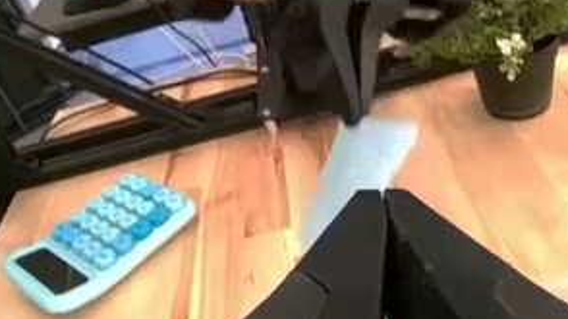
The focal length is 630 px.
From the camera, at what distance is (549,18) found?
49.0 cm

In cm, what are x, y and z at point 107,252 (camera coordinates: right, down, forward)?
(-15.4, 8.0, 57.0)

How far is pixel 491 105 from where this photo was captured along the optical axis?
597 mm

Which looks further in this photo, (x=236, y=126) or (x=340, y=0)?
(x=236, y=126)

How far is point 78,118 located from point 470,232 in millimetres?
563

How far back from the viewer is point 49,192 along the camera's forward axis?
0.730 metres

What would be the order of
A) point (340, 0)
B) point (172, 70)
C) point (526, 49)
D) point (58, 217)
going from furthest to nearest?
point (172, 70)
point (58, 217)
point (526, 49)
point (340, 0)

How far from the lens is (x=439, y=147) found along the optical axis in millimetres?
592

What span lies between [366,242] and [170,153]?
2.143 ft

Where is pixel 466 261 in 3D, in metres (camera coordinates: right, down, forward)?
(0.022, 0.012, 0.076)

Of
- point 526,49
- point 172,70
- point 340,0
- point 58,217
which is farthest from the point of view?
point 172,70

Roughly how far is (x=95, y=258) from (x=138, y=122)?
238 millimetres

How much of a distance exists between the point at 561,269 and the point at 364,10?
23.9 cm

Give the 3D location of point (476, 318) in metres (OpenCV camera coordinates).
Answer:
(0.020, 0.016, 0.064)

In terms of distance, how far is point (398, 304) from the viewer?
0.294 feet

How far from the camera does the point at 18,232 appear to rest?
2.219ft

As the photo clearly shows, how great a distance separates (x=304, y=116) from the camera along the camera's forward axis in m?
0.707

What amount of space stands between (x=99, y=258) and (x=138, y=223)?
0.046 meters

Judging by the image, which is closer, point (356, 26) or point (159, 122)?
point (356, 26)

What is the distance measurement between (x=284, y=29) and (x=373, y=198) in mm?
291

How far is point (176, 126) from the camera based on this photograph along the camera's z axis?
0.725 m

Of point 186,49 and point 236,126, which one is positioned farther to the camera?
point 186,49

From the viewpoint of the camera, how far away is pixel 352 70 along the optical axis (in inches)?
14.08
